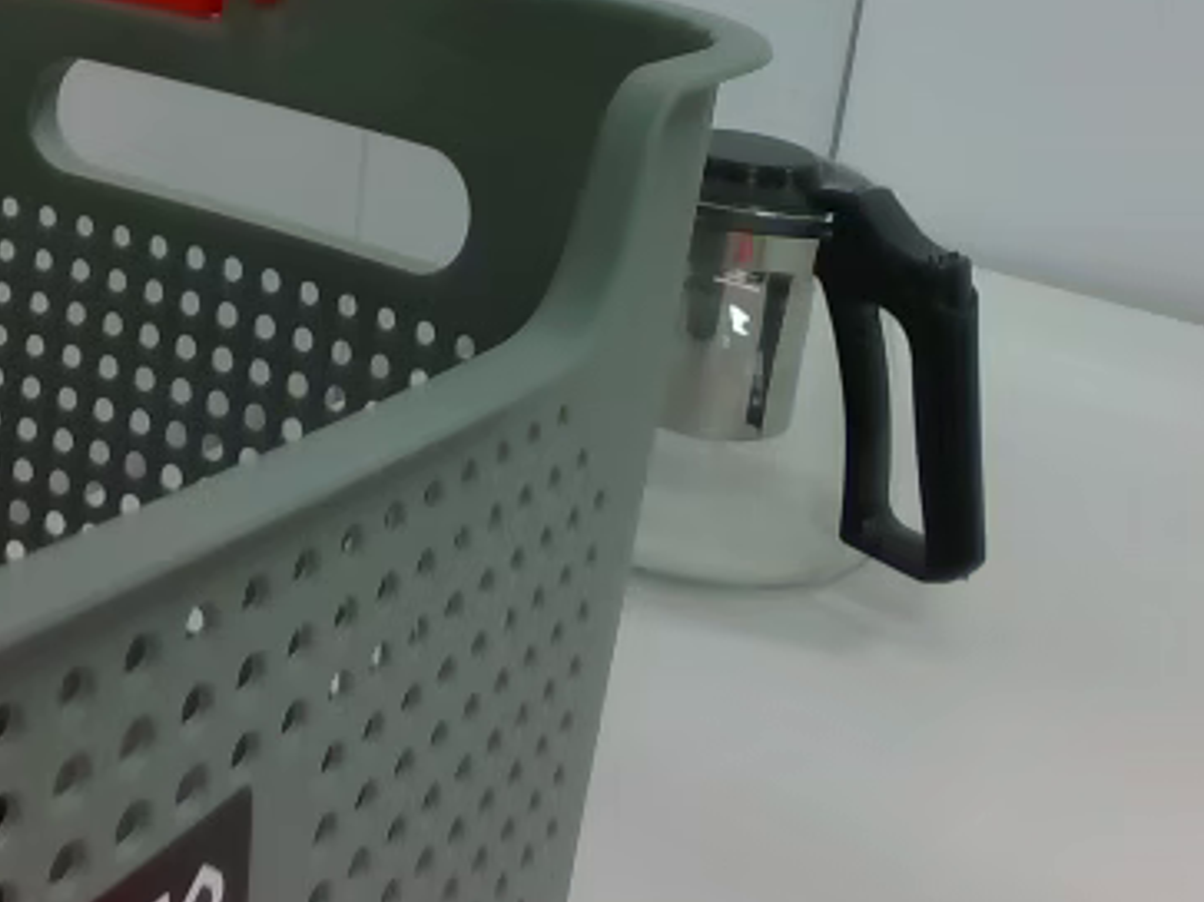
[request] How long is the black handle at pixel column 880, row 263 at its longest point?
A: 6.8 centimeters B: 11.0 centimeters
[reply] B
